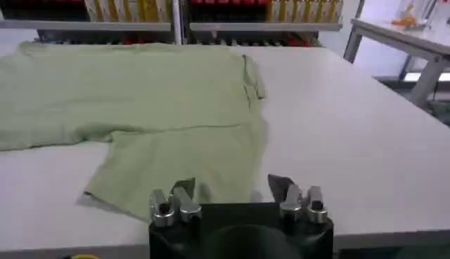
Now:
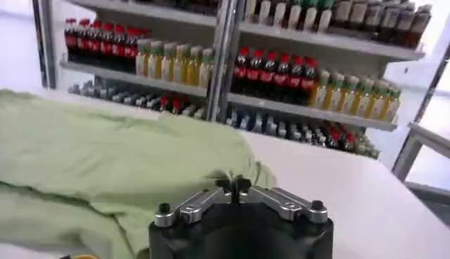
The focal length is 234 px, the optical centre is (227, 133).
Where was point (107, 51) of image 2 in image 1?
[50, 0]
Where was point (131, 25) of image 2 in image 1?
out of view
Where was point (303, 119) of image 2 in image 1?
[263, 35]
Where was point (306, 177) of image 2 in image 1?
[279, 66]
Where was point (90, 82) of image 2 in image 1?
[37, 39]
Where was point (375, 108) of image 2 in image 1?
[324, 11]
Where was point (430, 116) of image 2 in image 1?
[370, 12]
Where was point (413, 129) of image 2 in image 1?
[355, 24]
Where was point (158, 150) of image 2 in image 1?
[169, 68]
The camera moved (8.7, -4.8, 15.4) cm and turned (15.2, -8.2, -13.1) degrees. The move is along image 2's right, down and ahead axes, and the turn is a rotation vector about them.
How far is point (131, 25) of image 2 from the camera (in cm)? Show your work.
In image 1: out of view, so can't triangulate
Depth ≈ 150.5 cm
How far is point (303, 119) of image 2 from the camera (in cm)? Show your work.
In image 1: (263, 35)
Lens distortion: small
With the camera's turn undone = (263, 35) rotated by (-15.2, 8.2, 13.1) degrees = (309, 113)
Shift in x = 309 - 303 = 6 px, too small to triangulate
Depth ≈ 146.7 cm
